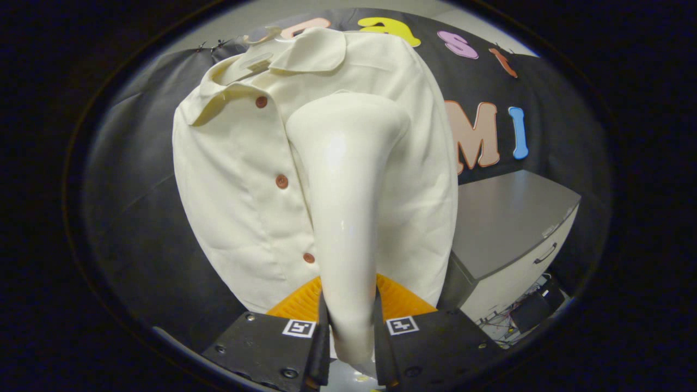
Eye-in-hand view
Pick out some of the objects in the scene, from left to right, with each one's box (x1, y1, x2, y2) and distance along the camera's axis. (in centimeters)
cream button shirt: [173, 28, 457, 313], 16.7 cm
brown letter M: [445, 100, 500, 174], 49.7 cm

